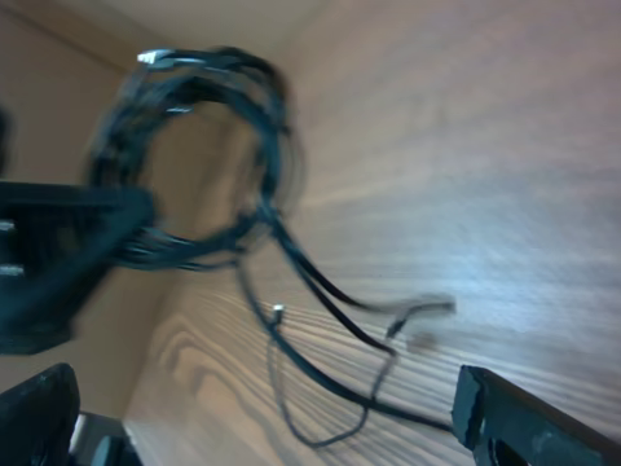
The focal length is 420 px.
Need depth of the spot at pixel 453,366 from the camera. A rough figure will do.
Roughly 28 cm.
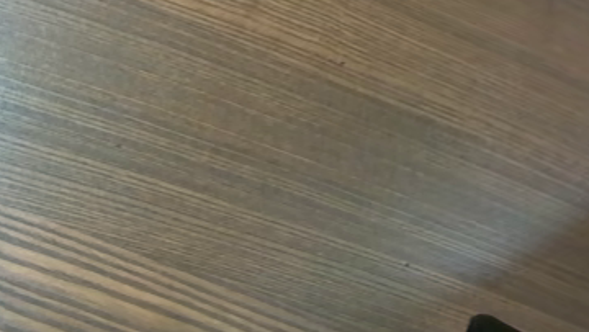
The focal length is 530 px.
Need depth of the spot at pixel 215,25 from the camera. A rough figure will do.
Roughly 27 cm.
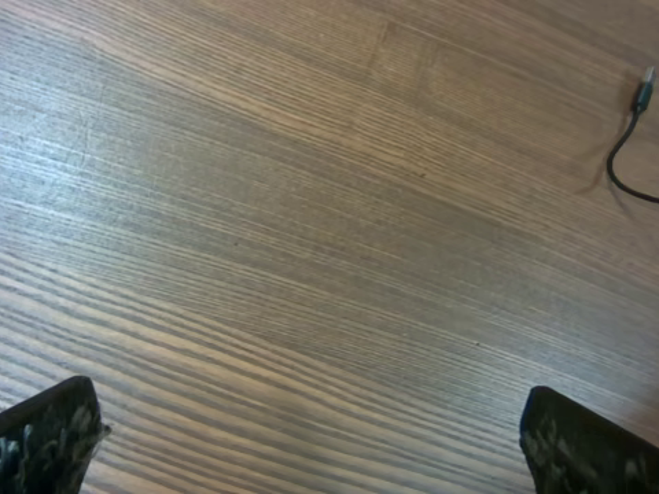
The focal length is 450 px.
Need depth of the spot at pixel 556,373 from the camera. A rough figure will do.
Roughly 30 cm.
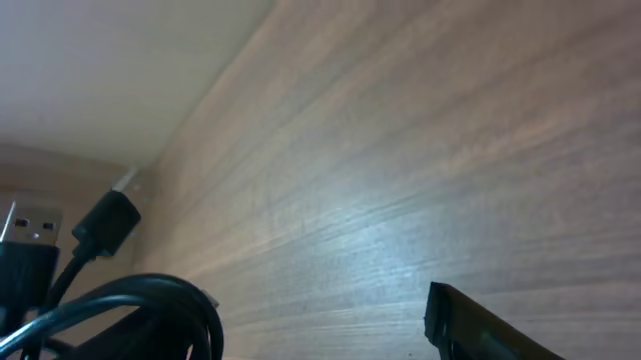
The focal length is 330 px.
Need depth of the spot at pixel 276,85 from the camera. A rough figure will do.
Roughly 46 cm.
